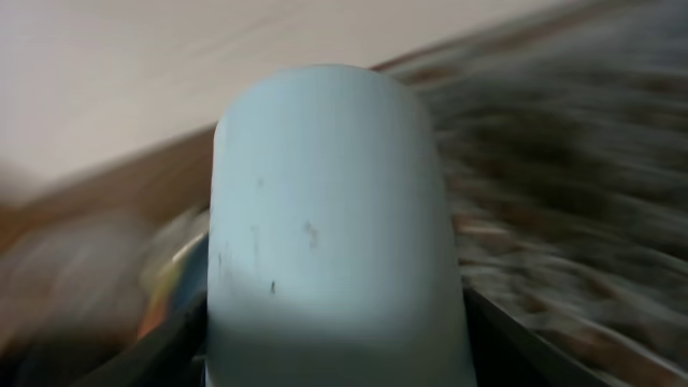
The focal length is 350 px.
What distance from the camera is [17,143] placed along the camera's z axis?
2.326 feet

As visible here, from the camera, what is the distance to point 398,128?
0.294ft

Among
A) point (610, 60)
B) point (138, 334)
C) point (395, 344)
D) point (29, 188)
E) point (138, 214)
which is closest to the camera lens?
point (395, 344)

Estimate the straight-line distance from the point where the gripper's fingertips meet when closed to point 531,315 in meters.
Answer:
0.273

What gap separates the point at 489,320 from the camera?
0.078 meters

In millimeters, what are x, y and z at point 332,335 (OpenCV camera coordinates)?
(-2, 28, 67)

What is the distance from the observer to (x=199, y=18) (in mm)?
482

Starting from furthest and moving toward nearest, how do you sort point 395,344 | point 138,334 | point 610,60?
point 138,334 → point 610,60 → point 395,344

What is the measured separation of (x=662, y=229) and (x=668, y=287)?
0.047 meters

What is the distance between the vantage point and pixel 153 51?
52.6 centimetres

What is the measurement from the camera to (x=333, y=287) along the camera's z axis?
70mm

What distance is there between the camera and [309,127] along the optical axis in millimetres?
84

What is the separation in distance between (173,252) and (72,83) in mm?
338

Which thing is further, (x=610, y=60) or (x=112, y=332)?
(x=112, y=332)

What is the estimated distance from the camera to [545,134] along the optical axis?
35.7cm

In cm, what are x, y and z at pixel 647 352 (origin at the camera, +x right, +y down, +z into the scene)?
(22.6, 11.8, 25.5)

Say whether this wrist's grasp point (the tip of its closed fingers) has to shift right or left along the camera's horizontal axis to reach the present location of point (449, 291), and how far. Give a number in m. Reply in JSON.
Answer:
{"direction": "right", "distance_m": 0.026}

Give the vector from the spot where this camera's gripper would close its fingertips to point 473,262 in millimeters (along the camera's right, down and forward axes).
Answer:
(130, 34, 244)

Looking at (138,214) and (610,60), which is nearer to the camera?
(610,60)

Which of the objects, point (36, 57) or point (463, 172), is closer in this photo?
point (463, 172)

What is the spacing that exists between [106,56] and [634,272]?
0.704 metres

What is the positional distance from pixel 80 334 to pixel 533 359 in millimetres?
719

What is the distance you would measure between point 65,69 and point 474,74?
616 mm

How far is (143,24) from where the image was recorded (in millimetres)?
488

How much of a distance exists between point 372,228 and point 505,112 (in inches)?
14.42

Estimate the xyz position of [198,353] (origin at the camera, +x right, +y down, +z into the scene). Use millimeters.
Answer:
(-32, 37, 79)

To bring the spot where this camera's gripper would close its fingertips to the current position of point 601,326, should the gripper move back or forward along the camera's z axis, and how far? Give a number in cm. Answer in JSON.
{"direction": "forward", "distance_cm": 17.9}
